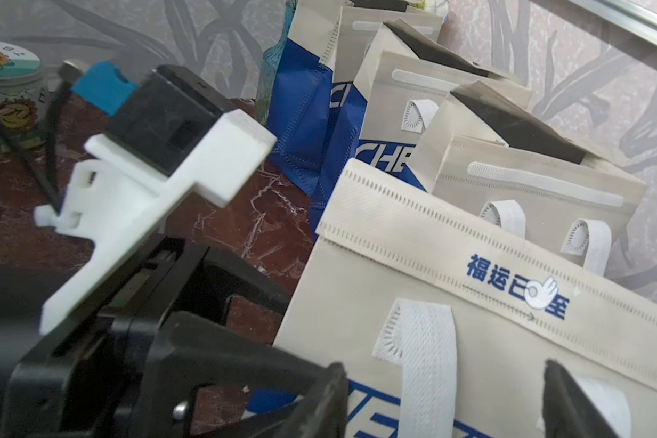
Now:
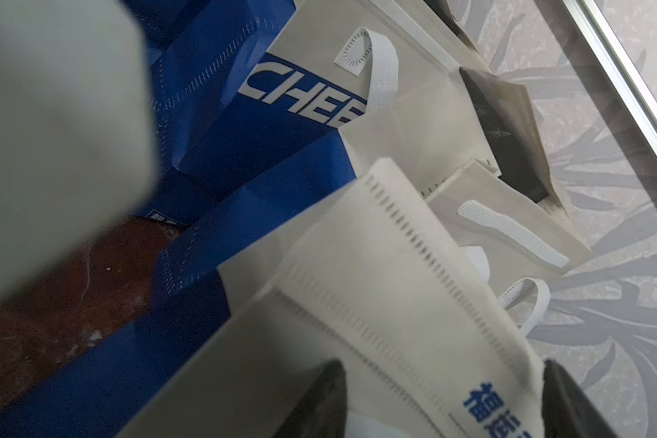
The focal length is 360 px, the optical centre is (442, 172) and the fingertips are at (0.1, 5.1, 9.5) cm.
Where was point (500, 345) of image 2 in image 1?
[479, 234]
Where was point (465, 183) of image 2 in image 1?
[458, 150]
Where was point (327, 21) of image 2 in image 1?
[387, 107]
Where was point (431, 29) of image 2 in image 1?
[457, 79]
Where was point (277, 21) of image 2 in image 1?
[365, 122]
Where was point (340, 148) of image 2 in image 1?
[411, 175]
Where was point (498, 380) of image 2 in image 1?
[484, 252]
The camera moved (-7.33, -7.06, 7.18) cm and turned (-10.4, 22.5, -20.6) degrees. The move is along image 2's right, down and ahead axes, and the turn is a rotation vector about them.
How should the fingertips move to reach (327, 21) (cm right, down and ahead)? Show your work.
Match in image 1: (387, 107)
Lens distortion: small
Corrected for the turn = (387, 107) rotated by (10.4, -22.5, 20.6) degrees = (266, -25)
Disparity in x = 266 - 327 = -61 px
Pixels from centre = 266 - 442 = -176 px
Depth = (focal length · move right - pixels from centre · move ahead) / disparity = (360 · (-7.33) - (-176) · 7.18) / (-61) = (-2638.8 - (-1263.68)) / (-61) = -1375.12 / (-61) = 22.5 cm
Right of the camera ≈ -7.2 cm
Down from the camera ≈ -8.8 cm
From the fingertips = (right, down, depth) - fingertips = (-7.2, -8.8, 22.5) - (0.1, 5.1, 9.5) = (-7.3, -13.9, 13.0) cm
Between the fingers? no
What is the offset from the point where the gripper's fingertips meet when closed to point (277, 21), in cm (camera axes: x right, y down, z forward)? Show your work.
Match in image 1: (365, 122)
Lens distortion: small
Corrected for the turn = (365, 122) rotated by (10.4, -22.5, 20.6) degrees = (231, -21)
Disparity in x = 231 - 277 = -46 px
Pixels from centre = 231 - 442 = -211 px
Depth = (focal length · move right - pixels from centre · move ahead) / disparity = (360 · (-7.33) - (-211) · 7.18) / (-46) = (-2638.8 - (-1514.98)) / (-46) = -1123.82 / (-46) = 24.4 cm
Right of the camera ≈ -11.2 cm
Down from the camera ≈ -9.5 cm
From the fingertips = (right, down, depth) - fingertips = (-11.2, -9.5, 24.4) - (0.1, 5.1, 9.5) = (-11.3, -14.6, 14.9) cm
Between the fingers? no
